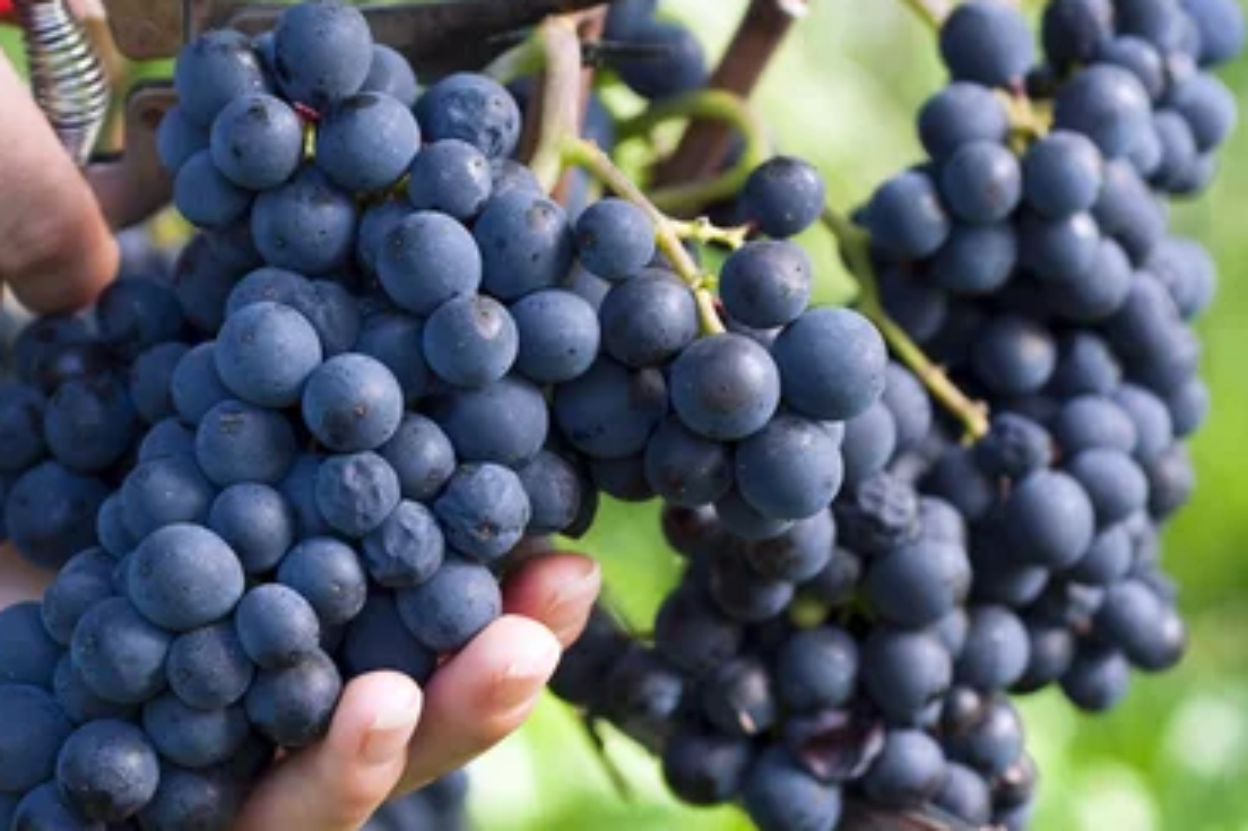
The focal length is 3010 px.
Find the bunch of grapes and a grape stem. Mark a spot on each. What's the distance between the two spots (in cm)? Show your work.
Bunch of grapes: pixel (340, 435), depth ~ 51.6 cm
Grape stem: pixel (900, 337), depth ~ 59.1 cm
Difference in the image plane ~ 10.9 cm
Depth difference = 59.1 - 51.6 = 7.5 cm
Distance = sqrt(difference in the image plane**2 + depth difference**2) = sqrt(10.9**2 + 7.5**2) = 13.2 cm
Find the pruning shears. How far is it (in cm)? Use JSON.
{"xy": [188, 8], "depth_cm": 62.0}
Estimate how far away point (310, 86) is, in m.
0.539
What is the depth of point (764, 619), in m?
0.589
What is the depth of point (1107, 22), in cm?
61.2
